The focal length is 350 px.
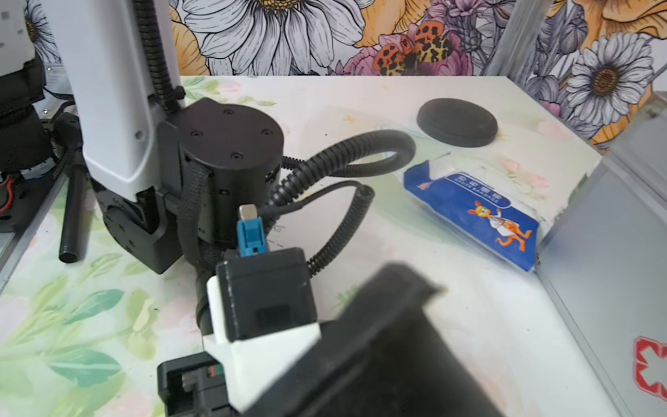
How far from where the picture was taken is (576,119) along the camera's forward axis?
0.618m

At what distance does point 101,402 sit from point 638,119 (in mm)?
410

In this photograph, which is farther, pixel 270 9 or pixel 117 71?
pixel 270 9

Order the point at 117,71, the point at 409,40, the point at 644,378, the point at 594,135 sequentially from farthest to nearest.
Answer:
the point at 409,40, the point at 594,135, the point at 644,378, the point at 117,71

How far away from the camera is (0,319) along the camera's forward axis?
0.243 m

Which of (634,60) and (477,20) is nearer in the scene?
(634,60)

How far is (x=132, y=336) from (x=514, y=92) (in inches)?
26.79

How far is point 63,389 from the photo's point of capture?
21.6cm

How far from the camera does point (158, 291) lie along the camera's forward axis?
284 millimetres

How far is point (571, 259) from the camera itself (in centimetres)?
31.3

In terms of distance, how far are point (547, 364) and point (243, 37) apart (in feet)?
2.011

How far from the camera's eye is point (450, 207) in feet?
1.210

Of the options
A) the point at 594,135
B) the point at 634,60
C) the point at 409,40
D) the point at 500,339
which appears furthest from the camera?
the point at 409,40

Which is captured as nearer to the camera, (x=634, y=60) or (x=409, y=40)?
(x=634, y=60)

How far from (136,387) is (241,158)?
0.176 meters

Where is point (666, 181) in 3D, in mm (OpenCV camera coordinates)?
(206, -15, 248)

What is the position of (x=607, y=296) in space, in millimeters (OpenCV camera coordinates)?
(198, 61, 281)

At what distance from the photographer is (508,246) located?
344 millimetres

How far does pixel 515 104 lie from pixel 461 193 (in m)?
0.327

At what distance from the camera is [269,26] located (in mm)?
614

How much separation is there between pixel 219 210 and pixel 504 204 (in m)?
0.294

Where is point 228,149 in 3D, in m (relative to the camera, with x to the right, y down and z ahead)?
(-0.059, -0.030, 0.184)

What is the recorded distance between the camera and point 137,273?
0.961 ft
